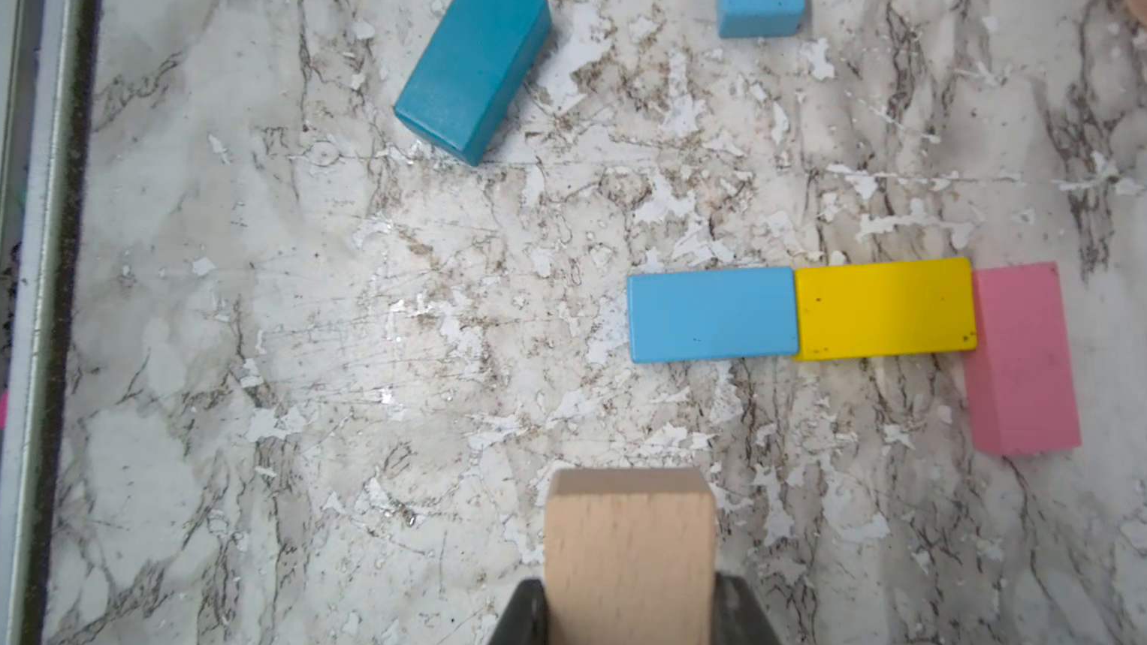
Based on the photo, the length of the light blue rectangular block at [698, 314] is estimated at 58 mm.
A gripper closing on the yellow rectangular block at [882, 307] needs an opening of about 29 mm.
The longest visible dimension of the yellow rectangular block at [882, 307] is 61 mm.
